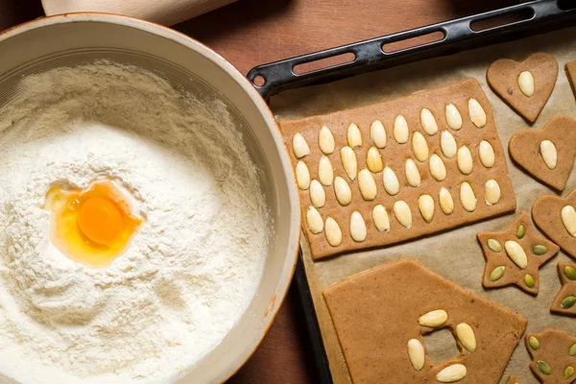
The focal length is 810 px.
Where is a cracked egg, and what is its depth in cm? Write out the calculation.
Location: (92, 223)
Endpoints: (44, 207), (134, 235)
Apparent size = sqrt((134 - 44)^2 + (235 - 207)^2) = 94 px
Actual size ≈ 7.0 cm
Distance from the camera = focal length * actual size / apparent size = 810 * 7.0 / 94 = 60.3 cm
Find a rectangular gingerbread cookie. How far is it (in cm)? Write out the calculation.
Location: (398, 169)
Endpoints: (300, 190), (502, 148)
Apparent size = sqrt((502 - 300)^2 + (190 - 148)^2) = 206 px
Actual size ≈ 16.7 cm
Distance from the camera = focal length * actual size / apparent size = 810 * 16.7 / 206 = 65.7 cm
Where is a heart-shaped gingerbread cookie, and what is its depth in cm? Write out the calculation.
Location: (524, 83)
Endpoints: (488, 83), (555, 83)
Apparent size = 555 - 488 = 67 px
Actual size ≈ 5.5 cm
Distance from the camera = focal length * actual size / apparent size = 810 * 5.5 / 67 = 66.5 cm
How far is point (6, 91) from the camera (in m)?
0.599
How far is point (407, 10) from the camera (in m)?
0.679
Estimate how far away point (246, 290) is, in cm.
60.6
